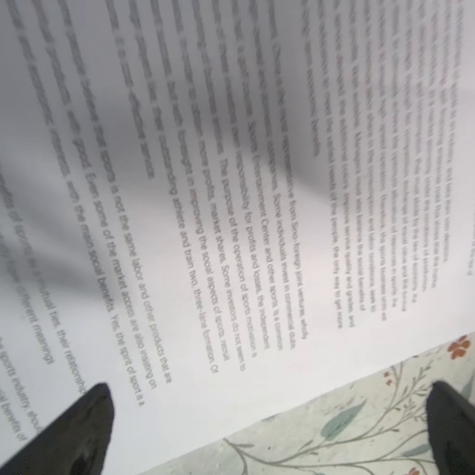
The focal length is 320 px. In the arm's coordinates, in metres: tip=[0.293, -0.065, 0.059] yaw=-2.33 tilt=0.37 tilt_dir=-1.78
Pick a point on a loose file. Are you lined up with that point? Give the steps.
Loose file: pixel (207, 132)
Going straight down, the gripper lands at: (230, 314)
Error right in the picture ≈ -0.007 m
Error up in the picture ≈ 0.071 m
Picture right, in the arm's axes = (cos(yaw), sin(yaw)) = (cos(-2.33), sin(-2.33)) = (-0.688, -0.725)
Picture up, in the arm's axes = (-sin(yaw), cos(yaw)) = (0.725, -0.688)
Move = error right · picture right + error up · picture up = -0.007 · (-0.688, -0.725) + 0.071 · (0.725, -0.688) = (0.056, -0.044) m
Goal = tip + move = (0.293, -0.065) + (0.056, -0.044) = (0.349, -0.109) m
Length of the move = √(0.056² + (-0.044)²) = 0.071 m
Lined up (within 0.02 m)? 0.071 ≥ 0.02, so no
